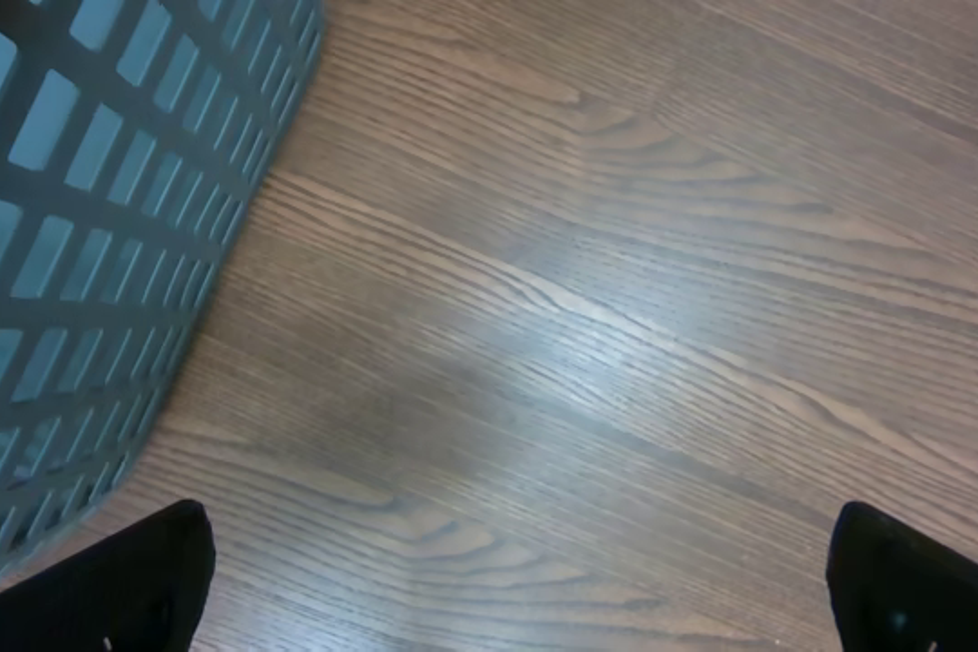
The sideways correction needed to align the end effector with the grey basket at column 113, row 102 is 12.1 centimetres to the left.
Counting only the direction the gripper points, the grey basket at column 113, row 102 is ahead of the jaw tips by 11.9 centimetres.
